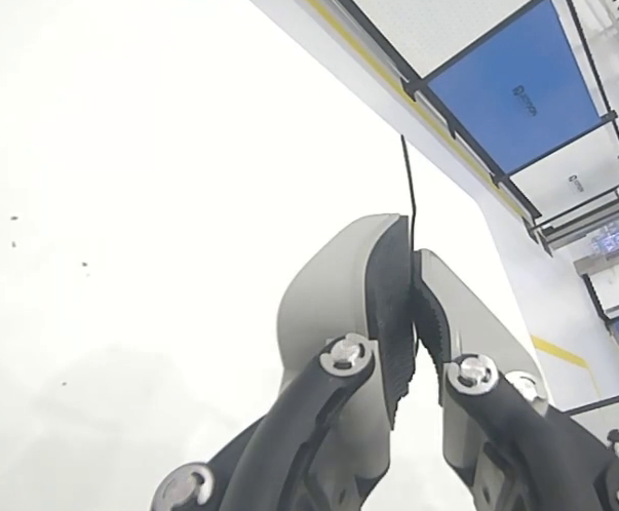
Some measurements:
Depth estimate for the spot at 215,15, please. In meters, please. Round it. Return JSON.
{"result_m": 0.38}
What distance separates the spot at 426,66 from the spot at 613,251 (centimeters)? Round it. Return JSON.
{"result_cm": 262}
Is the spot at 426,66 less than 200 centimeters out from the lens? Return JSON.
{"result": false}
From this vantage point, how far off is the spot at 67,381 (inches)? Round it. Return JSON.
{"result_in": 8}
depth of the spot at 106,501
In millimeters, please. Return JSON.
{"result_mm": 186}
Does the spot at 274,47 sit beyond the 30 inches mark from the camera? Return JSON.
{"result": false}
